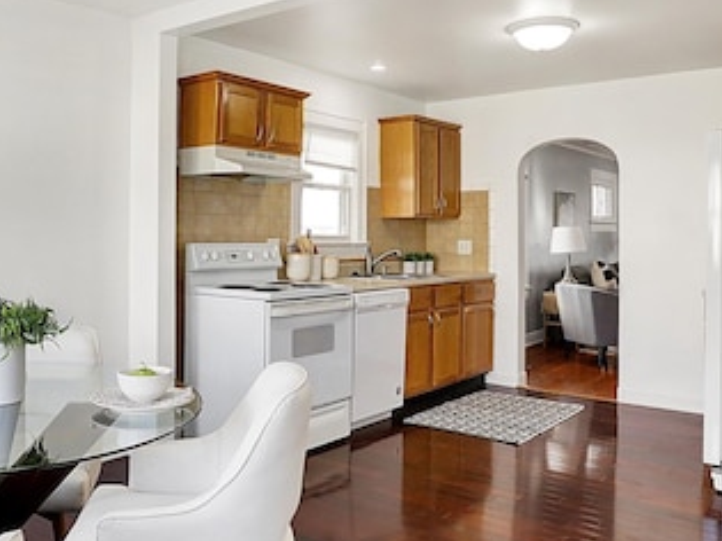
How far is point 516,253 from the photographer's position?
671 centimetres

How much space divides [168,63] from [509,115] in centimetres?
344

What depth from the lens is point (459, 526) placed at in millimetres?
3497

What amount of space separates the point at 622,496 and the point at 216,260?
2.50 metres

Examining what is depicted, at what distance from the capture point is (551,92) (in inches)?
255

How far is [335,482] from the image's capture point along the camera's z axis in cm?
402

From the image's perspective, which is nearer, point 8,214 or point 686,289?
point 8,214

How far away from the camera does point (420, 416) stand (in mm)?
5527

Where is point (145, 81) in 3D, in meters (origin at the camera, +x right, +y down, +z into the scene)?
(-1.18, -1.03, 4.10)

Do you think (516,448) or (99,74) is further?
(516,448)

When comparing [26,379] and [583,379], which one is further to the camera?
[583,379]

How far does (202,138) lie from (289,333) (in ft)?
4.03

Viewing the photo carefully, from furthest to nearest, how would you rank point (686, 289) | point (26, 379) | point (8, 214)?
point (686, 289)
point (8, 214)
point (26, 379)

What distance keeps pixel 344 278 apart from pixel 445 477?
2.06 meters

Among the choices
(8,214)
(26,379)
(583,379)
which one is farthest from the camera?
(583,379)

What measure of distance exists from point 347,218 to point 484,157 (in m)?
1.45

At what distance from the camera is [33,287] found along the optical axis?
371cm

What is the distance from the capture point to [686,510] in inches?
151

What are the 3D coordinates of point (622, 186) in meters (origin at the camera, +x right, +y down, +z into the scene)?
(1.94, -0.65, 6.25)

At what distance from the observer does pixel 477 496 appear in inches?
153

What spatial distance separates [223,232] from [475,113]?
9.59 ft

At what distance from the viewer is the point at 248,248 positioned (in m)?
5.01

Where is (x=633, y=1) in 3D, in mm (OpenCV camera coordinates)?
(1347, -1359, 4079)
